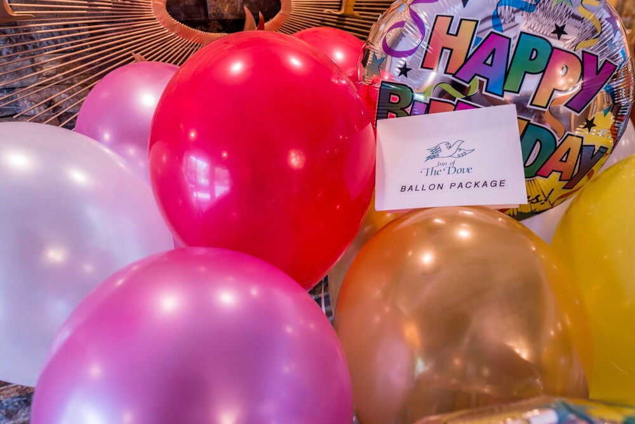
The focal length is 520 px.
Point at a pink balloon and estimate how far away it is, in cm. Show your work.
Pixel: (263, 153)
Edges: (202, 48), (330, 267)
Span in the image = √((330 - 202)² + (267 - 48)²) = 254 px
Real span ≈ 24.6 cm
Depth = focal length × real span / span in the image = 520 × 24.6 / 254 = 50.4 cm
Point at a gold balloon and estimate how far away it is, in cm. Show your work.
Pixel: (357, 245)
Edges: (331, 303), (380, 210)
Span in the image = √((380 - 331)² + (303 - 210)²) = 105 px
Real span ≈ 13.7 cm
Depth = focal length × real span / span in the image = 520 × 13.7 / 105 = 67.8 cm
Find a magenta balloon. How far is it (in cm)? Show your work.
Pixel: (126, 110)
Edges: (110, 148), (145, 61)
Span in the image = √((145 - 110)² + (148 - 61)²) = 94 px
Real span ≈ 12.5 cm
Depth = focal length × real span / span in the image = 520 × 12.5 / 94 = 69.1 cm
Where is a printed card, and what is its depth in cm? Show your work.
Pixel: (450, 159)
Edges: (378, 166), (521, 153)
Span in the image = √((521 - 378)² + (166 - 153)²) = 144 px
Real span ≈ 16.1 cm
Depth = focal length × real span / span in the image = 520 × 16.1 / 144 = 58.1 cm
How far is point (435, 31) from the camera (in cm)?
60.4
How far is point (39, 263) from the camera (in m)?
0.48
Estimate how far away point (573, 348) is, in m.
0.47
